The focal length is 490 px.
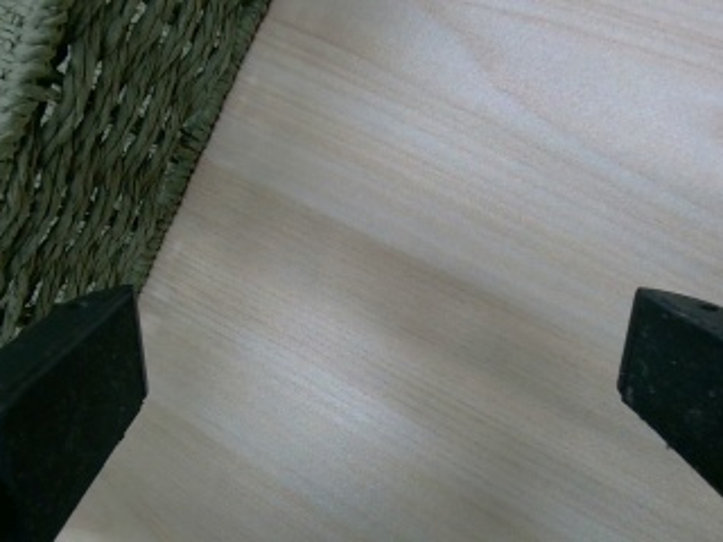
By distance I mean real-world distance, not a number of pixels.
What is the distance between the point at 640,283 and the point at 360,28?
10.7 centimetres

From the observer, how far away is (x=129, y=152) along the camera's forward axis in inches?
4.79

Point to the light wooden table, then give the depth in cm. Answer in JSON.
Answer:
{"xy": [482, 170], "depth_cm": 14.1}

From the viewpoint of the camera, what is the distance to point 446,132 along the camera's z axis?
143 mm

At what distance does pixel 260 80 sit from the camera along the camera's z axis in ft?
0.503

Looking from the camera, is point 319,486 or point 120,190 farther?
point 319,486

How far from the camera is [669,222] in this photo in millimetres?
131

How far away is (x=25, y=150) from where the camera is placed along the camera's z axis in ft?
0.301

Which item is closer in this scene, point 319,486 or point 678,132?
point 678,132

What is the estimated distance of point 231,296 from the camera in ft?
0.512

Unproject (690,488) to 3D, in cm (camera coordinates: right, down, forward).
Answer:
(8.6, 5.7, 13.1)

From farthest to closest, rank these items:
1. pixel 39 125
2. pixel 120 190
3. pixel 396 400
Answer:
pixel 396 400
pixel 120 190
pixel 39 125

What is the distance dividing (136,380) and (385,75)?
0.109 metres

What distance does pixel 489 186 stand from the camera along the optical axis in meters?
0.140

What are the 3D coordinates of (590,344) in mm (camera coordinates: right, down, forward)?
(62, 20, 136)

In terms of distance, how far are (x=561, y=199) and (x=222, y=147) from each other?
103mm

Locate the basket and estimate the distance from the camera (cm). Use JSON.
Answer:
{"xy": [30, 136], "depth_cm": 9.1}

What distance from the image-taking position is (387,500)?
5.79 inches

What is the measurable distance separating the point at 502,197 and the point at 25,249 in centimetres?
11.9
